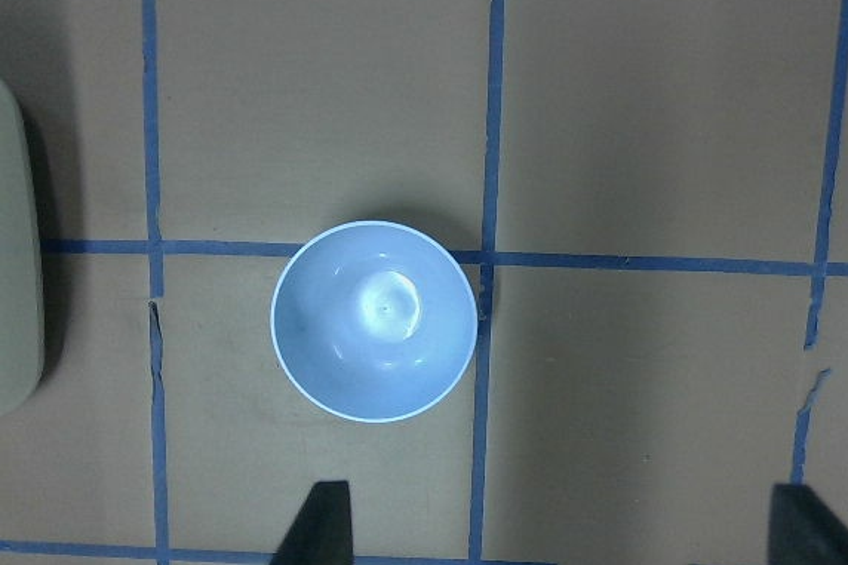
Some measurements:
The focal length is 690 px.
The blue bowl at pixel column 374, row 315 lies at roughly 50 cm from the camera.
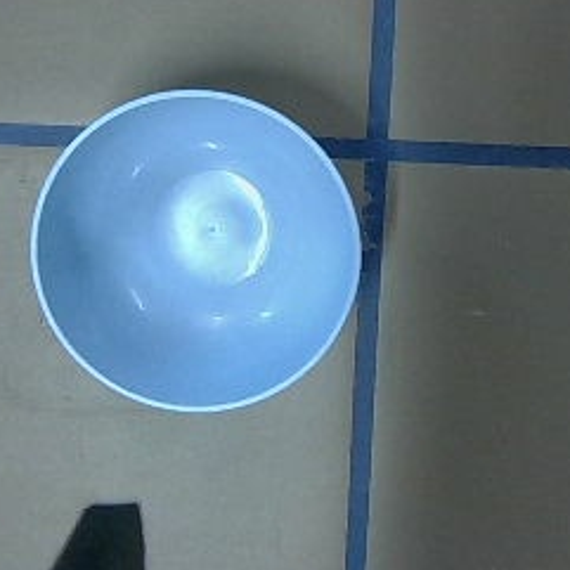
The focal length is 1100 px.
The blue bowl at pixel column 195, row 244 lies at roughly 50 cm from the camera.
